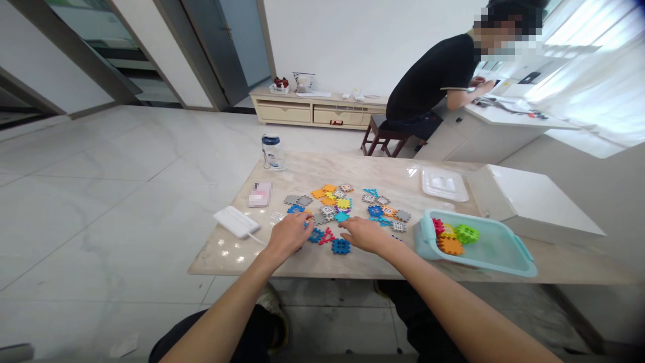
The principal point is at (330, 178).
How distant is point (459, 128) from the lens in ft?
3.147

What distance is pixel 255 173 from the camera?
0.726 m

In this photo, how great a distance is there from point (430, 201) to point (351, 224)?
1.500ft

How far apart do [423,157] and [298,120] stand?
1.415 meters

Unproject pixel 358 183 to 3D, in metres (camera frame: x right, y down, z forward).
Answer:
(0.123, 0.030, 0.711)

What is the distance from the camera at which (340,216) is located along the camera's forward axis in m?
0.573

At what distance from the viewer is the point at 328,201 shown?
620mm

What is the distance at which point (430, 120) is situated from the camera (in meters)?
1.086

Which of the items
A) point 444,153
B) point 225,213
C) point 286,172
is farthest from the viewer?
point 444,153

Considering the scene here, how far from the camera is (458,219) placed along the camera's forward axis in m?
0.523

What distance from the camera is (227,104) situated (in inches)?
85.21

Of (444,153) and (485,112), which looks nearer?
(485,112)

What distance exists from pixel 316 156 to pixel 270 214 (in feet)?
1.480

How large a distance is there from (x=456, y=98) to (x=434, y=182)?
2.043ft

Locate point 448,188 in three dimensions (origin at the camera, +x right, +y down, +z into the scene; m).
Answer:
(0.538, 0.061, 0.726)

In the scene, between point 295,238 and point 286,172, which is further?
point 286,172

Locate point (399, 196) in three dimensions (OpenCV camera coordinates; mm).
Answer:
(291, 99, 679)

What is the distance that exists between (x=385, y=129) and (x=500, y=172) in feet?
2.960

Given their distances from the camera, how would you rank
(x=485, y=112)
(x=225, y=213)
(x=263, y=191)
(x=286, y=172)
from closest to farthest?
(x=225, y=213) < (x=263, y=191) < (x=286, y=172) < (x=485, y=112)

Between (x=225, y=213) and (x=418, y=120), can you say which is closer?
(x=225, y=213)

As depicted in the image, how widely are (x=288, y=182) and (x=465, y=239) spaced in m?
0.667

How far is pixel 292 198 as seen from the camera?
2.032 ft

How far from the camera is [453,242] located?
1.572 feet
